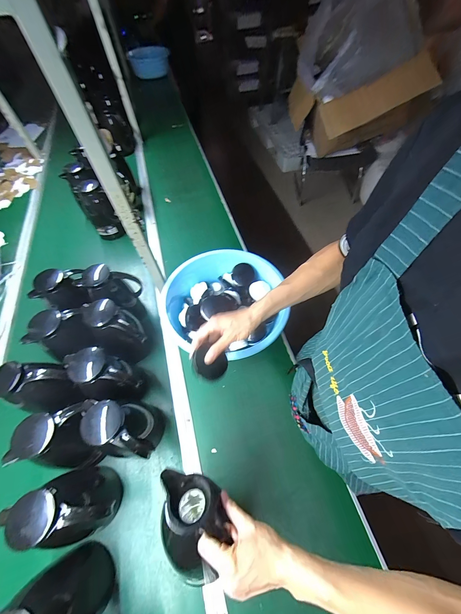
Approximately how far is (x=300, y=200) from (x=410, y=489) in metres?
2.35

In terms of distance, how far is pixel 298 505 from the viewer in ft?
1.77

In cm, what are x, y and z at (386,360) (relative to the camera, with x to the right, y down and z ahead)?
(15.6, 5.3, 24.0)

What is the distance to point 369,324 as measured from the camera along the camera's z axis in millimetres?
267

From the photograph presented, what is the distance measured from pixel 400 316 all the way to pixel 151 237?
1.12 m

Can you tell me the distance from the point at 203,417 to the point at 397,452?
508 millimetres

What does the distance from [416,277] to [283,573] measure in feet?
1.32

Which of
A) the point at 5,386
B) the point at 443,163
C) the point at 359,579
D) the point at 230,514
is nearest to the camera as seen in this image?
the point at 443,163

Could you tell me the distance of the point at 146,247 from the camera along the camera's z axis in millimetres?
623

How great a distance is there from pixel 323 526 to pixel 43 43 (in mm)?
919

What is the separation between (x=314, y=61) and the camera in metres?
1.72

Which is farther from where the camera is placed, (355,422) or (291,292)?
(291,292)

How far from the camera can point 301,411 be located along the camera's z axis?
51.7 centimetres

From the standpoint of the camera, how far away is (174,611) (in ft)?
1.60

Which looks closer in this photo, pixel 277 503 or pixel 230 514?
pixel 230 514

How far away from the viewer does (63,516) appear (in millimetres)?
413

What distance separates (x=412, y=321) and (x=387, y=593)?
1.060ft

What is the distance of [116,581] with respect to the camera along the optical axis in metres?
0.51

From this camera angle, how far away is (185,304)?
2.516 ft

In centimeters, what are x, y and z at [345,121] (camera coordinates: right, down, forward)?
(68.8, -110.5, 143.0)

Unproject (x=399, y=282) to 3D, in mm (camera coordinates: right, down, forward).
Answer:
(160, -23, 227)

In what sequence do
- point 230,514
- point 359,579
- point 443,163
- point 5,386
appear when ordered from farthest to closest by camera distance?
1. point 5,386
2. point 230,514
3. point 359,579
4. point 443,163
